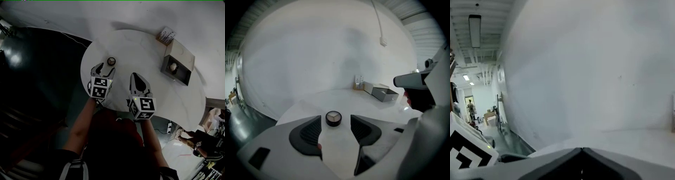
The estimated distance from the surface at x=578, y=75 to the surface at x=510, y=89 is 69.4 in.
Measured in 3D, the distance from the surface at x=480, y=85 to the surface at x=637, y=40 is 178.4 in.
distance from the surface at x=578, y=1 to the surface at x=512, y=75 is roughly 60.4 in
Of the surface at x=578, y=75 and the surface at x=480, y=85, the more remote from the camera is the surface at x=480, y=85.
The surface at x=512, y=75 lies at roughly 69.4 in from the camera.
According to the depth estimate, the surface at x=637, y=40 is 13.5 in from the camera.
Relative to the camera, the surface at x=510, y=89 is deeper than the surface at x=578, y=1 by 58.0 in.
